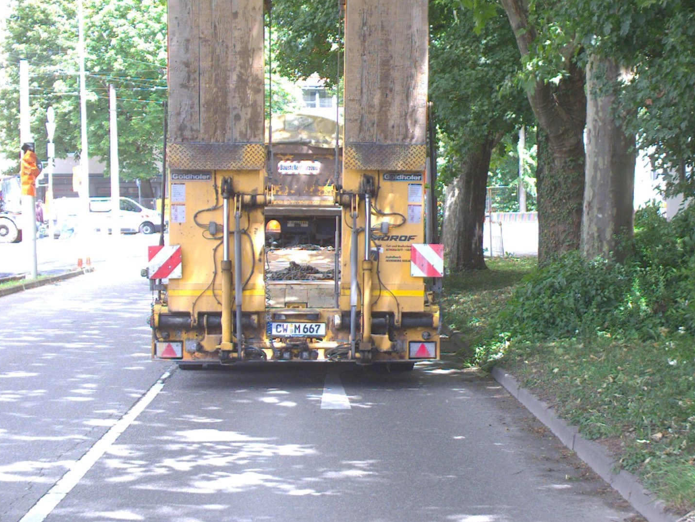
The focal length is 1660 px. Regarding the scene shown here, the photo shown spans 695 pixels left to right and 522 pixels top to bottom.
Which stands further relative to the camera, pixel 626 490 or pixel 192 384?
pixel 192 384

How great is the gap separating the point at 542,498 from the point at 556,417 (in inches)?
122

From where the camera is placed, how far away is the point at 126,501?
8826mm

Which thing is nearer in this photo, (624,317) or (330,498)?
(330,498)

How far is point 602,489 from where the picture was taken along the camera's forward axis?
30.5ft

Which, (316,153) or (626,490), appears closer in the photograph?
(626,490)

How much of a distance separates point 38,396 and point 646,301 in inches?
244

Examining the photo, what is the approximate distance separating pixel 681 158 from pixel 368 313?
173 inches

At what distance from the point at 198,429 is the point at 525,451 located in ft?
8.10

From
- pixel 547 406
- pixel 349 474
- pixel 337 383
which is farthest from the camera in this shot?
pixel 337 383

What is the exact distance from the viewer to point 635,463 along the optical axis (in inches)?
366

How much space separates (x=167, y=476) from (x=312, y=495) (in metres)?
1.11

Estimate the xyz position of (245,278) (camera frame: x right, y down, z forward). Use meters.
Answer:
(-0.85, 0.15, 13.95)

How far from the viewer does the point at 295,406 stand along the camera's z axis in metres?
13.5

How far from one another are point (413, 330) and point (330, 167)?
36.7 ft

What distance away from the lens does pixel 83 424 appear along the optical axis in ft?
39.6

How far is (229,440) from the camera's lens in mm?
11328

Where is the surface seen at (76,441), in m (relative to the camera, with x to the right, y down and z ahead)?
(-1.84, 1.21, 11.25)

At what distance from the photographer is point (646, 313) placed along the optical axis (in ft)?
53.9

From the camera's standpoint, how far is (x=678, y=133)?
9.86 m

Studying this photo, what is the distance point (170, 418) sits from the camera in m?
12.5

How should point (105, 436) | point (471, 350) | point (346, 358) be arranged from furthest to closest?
point (471, 350) > point (346, 358) > point (105, 436)

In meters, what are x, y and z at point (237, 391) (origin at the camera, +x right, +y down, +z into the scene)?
(-0.97, 1.14, 14.59)
